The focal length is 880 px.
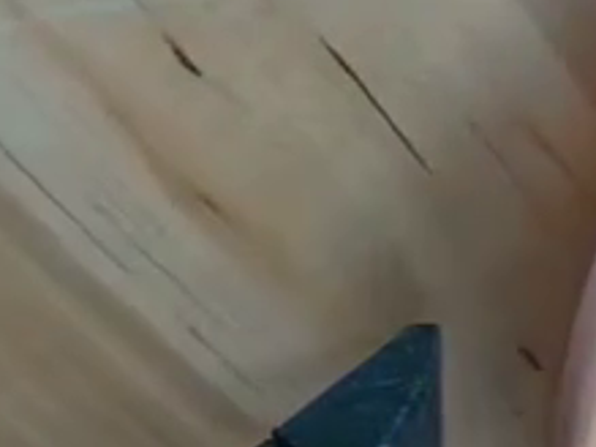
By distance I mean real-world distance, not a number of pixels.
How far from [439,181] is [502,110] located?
0.012 m

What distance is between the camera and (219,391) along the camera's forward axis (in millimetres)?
118

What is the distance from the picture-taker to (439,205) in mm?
111

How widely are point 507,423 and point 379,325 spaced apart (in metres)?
0.025

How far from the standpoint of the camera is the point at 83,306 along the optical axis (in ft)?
0.373

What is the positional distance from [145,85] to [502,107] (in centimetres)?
4.2

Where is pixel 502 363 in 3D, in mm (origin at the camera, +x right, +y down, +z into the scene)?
(28, 19, 119)

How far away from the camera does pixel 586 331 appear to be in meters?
0.109

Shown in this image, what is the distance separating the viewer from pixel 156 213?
0.361 feet

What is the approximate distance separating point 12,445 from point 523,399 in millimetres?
66

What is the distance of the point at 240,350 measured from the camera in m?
0.116

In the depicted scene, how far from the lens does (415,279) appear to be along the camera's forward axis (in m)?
0.114

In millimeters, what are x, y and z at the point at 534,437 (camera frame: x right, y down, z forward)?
(34, 31, 123)

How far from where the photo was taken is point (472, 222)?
0.366ft

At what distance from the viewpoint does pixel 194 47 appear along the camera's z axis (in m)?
0.104

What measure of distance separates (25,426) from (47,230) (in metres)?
0.026

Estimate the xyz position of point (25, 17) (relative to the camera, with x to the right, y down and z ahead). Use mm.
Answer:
(-28, -22, 102)

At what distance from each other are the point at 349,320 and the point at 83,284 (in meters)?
0.032
